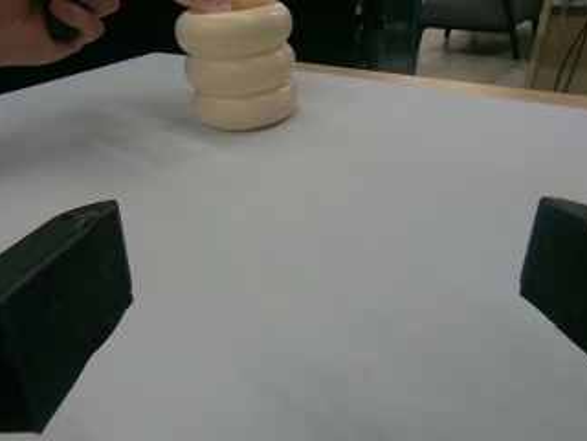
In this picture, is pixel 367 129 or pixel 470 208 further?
pixel 367 129

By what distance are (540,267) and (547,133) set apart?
11.17 inches

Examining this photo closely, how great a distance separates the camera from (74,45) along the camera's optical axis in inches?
13.64

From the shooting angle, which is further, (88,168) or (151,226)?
(88,168)

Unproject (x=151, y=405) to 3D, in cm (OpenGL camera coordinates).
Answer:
(-5.5, -7.1, -15.3)

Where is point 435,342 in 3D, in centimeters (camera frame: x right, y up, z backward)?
(5.9, -5.1, -16.5)

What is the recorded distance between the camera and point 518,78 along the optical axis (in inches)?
102.12

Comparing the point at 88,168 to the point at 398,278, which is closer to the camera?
the point at 398,278

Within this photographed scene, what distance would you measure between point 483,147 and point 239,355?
0.797 feet

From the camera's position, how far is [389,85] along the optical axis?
45.0 centimetres

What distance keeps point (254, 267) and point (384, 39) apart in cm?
165.8

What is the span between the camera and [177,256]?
0.228 m

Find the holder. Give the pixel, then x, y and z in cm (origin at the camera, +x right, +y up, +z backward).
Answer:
[239, 65], at (-4.5, 13.0, -33.4)

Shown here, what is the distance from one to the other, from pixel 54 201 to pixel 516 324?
303 mm

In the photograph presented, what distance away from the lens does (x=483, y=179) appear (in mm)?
267

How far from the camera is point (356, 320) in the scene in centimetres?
17.8

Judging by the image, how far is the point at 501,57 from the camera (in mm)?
3004

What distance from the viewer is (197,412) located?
0.149 m
